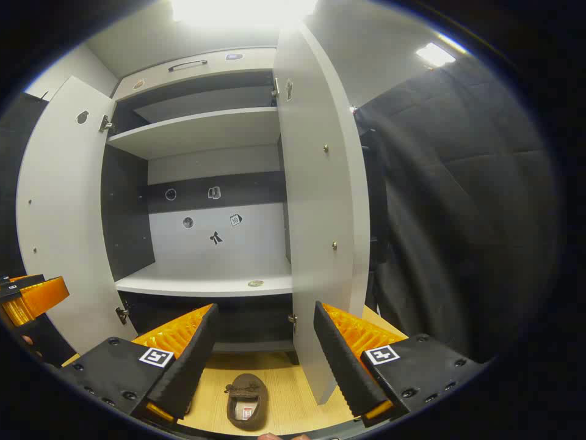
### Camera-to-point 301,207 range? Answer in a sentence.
Point 301,207 lies at roughly 0.280 metres from the camera.

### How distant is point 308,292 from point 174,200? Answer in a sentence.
The Euclidean distance from point 174,200 to point 308,292 measures 0.593 metres.

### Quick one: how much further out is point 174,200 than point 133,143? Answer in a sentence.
The front-to-back separation from point 133,143 back to point 174,200 is 0.212 metres.

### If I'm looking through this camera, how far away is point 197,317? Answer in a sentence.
Measured from the camera, point 197,317 is 0.107 metres away.

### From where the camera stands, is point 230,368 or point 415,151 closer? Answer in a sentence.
Of point 230,368 and point 415,151, the shallower in depth is point 230,368.

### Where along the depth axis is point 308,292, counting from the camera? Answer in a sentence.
Point 308,292 appears at a camera distance of 0.256 metres.

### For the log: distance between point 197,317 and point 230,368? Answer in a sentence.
The segment joining point 197,317 and point 230,368 has a length of 0.493 metres.

